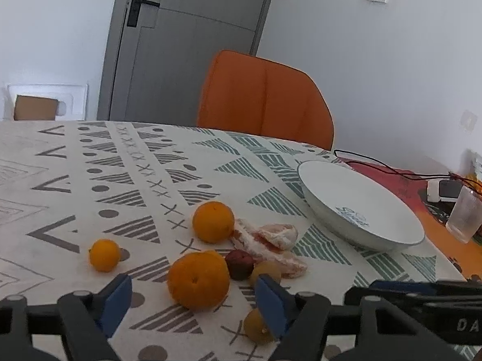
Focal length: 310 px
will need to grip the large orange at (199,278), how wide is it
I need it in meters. 0.043 m, roughly.
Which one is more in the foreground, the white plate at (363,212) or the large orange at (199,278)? I'd say the large orange.
